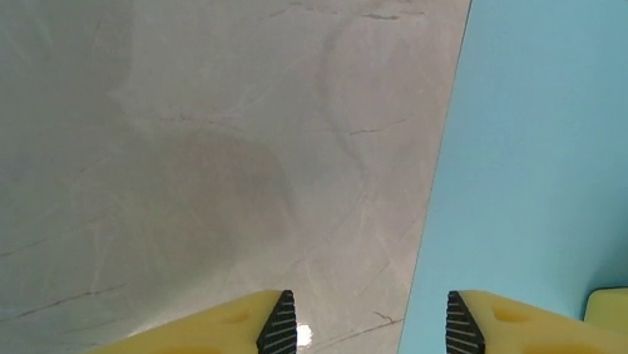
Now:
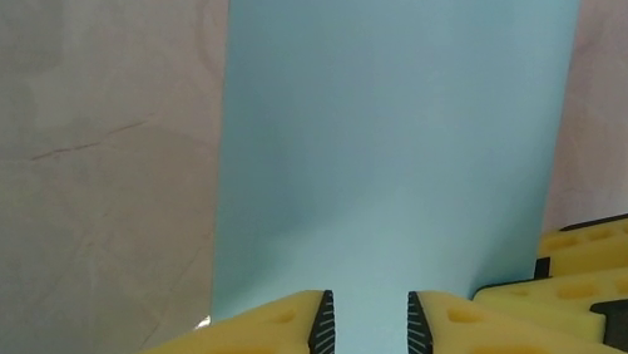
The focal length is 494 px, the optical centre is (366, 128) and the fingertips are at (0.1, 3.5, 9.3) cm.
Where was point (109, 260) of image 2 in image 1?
[372, 210]
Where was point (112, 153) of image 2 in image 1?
[386, 138]
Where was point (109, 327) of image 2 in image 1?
[364, 256]
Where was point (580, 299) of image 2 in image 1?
out of view
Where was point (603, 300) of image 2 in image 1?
out of view
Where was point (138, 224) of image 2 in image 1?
[391, 188]
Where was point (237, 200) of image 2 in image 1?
[444, 185]
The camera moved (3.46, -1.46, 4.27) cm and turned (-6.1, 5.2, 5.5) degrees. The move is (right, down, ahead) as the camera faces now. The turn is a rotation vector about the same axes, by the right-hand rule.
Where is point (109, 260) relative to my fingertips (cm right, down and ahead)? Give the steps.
Same point in image 1: (372, 210)
Lens distortion: small
Corrected for the turn = (372, 210) rotated by (6.1, -5.2, -5.5) degrees = (333, 158)
Disparity in x = 333 − 109 = 224 px
Pixels from centre = 333 − 366 = -33 px
Depth = (focal length × move right − pixels from centre × move ahead) / disparity = (494 × 3.46 − (-33) × 4.27) / 224 = (1709.24 − (-140.91)) / 224 = 1850.15 / 224 = 8.3 cm
Right of the camera = (x − centre x) × depth / focal length = (109 − 366) × 8.3 / 494 = -4.3 cm
Down from the camera = (y − centre y) × depth / focal length = (260 − 128) × 8.3 / 494 = 2.2 cm
Offset = (right, down, depth) − fingertips = (-4.3, 2.2, 8.3) − (0.1, 3.5, 9.3) = (-4.4, -1.3, -1.0) cm
Is that point where the fingertips would close? maybe
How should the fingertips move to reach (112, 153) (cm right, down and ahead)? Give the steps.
Same point in image 1: (386, 138)
Lens distortion: small
Corrected for the turn = (386, 138) rotated by (6.1, -5.2, -5.5) degrees = (339, 86)
Disparity in x = 339 − 112 = 227 px
Pixels from centre = 339 − 366 = -27 px
Depth = (focal length × move right − pixels from centre × move ahead) / disparity = (494 × 3.46 − (-27) × 4.27) / 227 = (1709.24 − (-115.29)) / 227 = 1824.53 / 227 = 8.0 cm
Right of the camera = (x − centre x) × depth / focal length = (112 − 366) × 8.0 / 494 = -4.1 cm
Down from the camera = (y − centre y) × depth / focal length = (153 − 128) × 8.0 / 494 = 0.4 cm
Offset = (right, down, depth) − fingertips = (-4.1, 0.4, 8.0) − (0.1, 3.5, 9.3) = (-4.2, -3.1, -1.3) cm
Is that point where the fingertips would close? no
